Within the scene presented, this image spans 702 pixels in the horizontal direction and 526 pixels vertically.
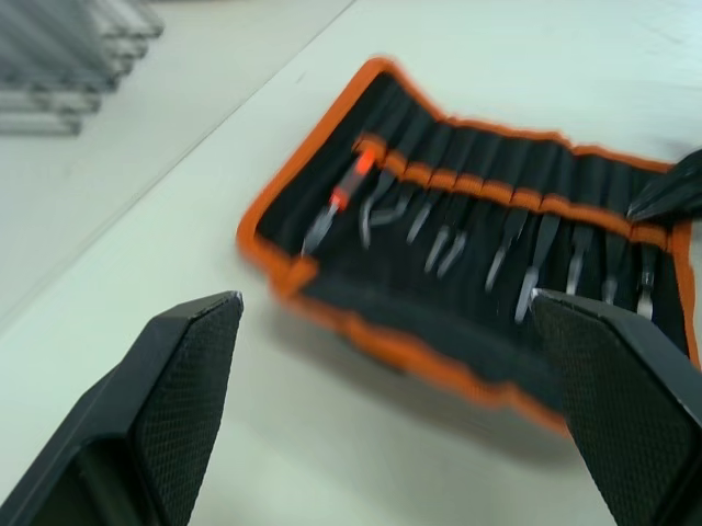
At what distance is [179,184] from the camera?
0.812 ft

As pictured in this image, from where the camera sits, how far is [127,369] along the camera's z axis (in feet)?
0.207

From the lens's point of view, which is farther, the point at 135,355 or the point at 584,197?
the point at 584,197

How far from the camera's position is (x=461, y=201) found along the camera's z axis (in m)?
0.230

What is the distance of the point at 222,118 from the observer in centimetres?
28.8

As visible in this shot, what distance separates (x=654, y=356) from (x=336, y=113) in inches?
8.66

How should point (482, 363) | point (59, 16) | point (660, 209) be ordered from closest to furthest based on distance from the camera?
1. point (482, 363)
2. point (660, 209)
3. point (59, 16)

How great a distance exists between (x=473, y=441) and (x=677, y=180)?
0.561 feet

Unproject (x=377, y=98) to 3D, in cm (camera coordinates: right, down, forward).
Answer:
(1.7, -10.1, 26.6)

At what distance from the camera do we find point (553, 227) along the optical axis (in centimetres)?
21.8

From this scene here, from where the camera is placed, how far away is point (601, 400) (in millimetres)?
74

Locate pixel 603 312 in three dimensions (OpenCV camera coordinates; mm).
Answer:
(45, 9, 76)

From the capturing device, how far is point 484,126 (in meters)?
0.267

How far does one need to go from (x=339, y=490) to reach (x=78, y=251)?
0.175 m

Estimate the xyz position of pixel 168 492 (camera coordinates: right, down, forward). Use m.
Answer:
(-0.027, 0.035, 0.064)

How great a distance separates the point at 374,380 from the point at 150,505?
11.8cm

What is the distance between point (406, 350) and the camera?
0.152 m

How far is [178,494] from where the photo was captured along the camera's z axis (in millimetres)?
67

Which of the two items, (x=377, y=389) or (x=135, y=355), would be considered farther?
(x=377, y=389)

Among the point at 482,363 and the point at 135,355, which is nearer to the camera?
the point at 135,355

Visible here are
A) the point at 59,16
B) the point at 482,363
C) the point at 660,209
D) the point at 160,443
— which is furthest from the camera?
the point at 59,16

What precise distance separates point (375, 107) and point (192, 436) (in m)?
0.232

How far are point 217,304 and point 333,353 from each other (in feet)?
0.329
